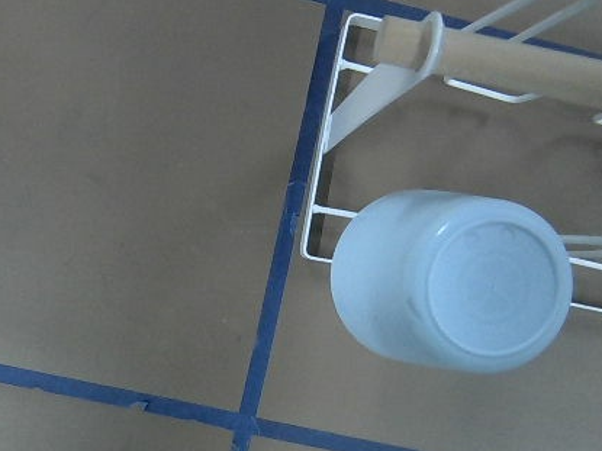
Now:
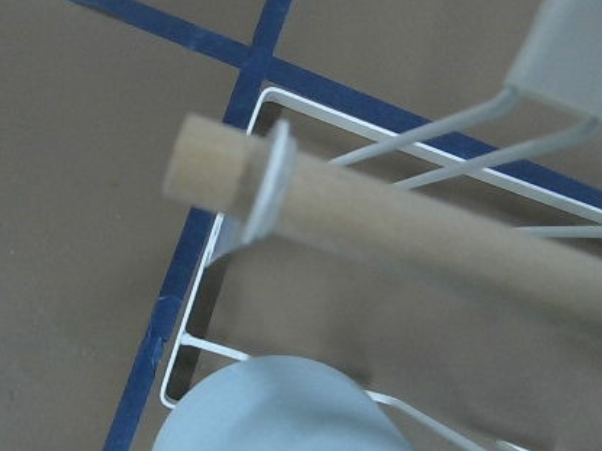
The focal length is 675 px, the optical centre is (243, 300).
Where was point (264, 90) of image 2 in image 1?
[349, 16]
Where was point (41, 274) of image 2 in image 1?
[203, 178]
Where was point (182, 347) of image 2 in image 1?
[314, 215]
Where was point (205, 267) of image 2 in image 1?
[323, 154]
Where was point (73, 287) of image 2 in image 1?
[227, 185]
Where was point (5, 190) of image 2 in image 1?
[168, 120]
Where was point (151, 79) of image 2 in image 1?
[262, 21]
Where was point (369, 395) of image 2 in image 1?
hidden
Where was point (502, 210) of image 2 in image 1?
hidden
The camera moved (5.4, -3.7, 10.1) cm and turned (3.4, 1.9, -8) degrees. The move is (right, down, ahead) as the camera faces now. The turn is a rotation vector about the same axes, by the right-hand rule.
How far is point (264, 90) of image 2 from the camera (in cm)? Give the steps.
In image 1: (349, 16)
Lens distortion: small
Corrected for the turn = (349, 16) rotated by (-3.4, -1.9, 8) degrees = (359, 79)
Shift in x = 359 − 264 = 95 px
Pixels from centre = 359 − 243 = 116 px
Depth = (focal length × move right − pixels from centre × move ahead) / shift = (675 × 5.4 − 116 × 10.1) / 95 = (3645 − 1171.6) / 95 = 2473.4 / 95 = 26.0 cm
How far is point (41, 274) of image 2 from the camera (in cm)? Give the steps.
In image 1: (203, 178)
Lens distortion: small
Corrected for the turn = (203, 178) rotated by (-3.4, -1.9, 8) degrees = (196, 213)
Shift in x = 196 − 41 = 155 px
Pixels from centre = 196 − 243 = -47 px
Depth = (focal length × move right − pixels from centre × move ahead) / shift = (675 × 5.4 − (-47) × 10.1) / 155 = (3645 − (-474.7)) / 155 = 4119.7 / 155 = 26.6 cm
